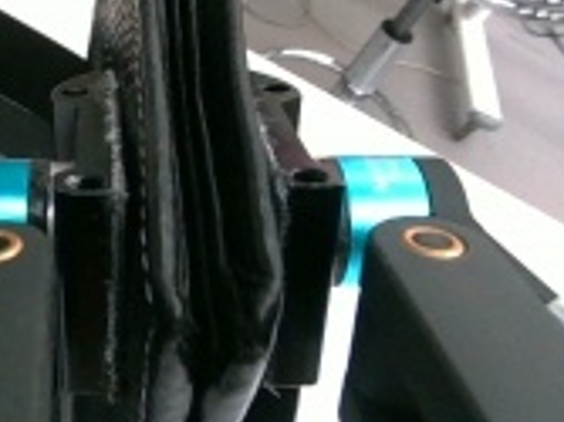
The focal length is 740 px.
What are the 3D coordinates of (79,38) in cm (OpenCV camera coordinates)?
(-7.9, -6.8, 27.8)

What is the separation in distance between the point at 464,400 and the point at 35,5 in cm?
26.2

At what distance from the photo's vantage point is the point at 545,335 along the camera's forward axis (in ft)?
0.226

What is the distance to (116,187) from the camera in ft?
0.275

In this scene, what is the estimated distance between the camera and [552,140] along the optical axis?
1.735 metres

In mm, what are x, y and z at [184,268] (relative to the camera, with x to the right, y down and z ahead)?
(-11, 7, 84)

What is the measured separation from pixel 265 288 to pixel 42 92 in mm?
151

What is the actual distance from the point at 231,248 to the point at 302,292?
0.041ft

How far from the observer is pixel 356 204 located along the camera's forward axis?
0.092 metres

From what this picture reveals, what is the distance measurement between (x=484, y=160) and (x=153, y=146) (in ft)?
5.025

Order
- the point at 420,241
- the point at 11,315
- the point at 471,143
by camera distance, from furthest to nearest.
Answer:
1. the point at 471,143
2. the point at 420,241
3. the point at 11,315

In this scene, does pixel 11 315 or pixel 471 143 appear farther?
pixel 471 143

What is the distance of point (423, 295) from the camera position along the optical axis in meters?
0.072

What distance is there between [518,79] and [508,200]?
1.596 metres

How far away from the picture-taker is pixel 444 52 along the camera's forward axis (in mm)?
1777

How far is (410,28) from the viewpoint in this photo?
1.042 m

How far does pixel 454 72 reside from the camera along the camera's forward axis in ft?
5.662

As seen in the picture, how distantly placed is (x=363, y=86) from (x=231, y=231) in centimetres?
104.4

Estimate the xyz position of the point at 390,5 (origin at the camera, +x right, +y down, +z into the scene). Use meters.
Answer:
(0.245, -0.489, 1.814)

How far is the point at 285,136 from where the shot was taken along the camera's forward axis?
9.8cm

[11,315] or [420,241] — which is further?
[420,241]

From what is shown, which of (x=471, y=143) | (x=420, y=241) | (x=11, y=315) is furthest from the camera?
(x=471, y=143)
